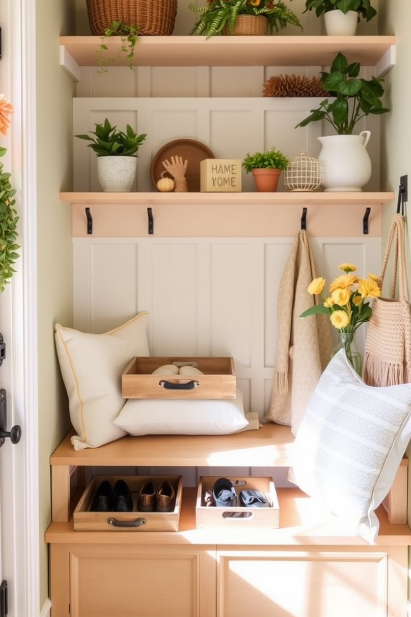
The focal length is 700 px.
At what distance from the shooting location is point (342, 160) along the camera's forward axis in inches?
101

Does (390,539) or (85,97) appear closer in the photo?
(390,539)

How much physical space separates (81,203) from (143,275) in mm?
375

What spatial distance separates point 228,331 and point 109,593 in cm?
106

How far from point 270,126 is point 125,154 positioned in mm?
601

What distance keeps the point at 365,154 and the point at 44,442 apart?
1.53 metres

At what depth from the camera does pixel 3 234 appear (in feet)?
6.04

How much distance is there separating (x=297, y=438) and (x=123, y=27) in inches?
61.4

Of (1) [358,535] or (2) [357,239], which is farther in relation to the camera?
(2) [357,239]

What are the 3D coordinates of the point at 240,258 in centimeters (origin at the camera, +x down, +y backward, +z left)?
(-20, -278, -14)

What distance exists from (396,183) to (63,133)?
123 centimetres

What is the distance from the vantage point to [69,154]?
271 cm

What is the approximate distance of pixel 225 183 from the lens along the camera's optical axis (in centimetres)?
257

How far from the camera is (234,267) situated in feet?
9.15

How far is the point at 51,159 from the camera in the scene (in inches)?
93.5

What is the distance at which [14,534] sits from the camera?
2.06m

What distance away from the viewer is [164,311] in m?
2.81

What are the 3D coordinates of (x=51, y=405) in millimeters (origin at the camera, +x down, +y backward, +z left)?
(330, -2393, 526)

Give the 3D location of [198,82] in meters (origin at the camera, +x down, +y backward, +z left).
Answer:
(-0.90, -2.80, 0.03)

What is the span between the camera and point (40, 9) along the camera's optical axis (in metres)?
2.20

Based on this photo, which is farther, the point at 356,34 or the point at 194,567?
the point at 356,34
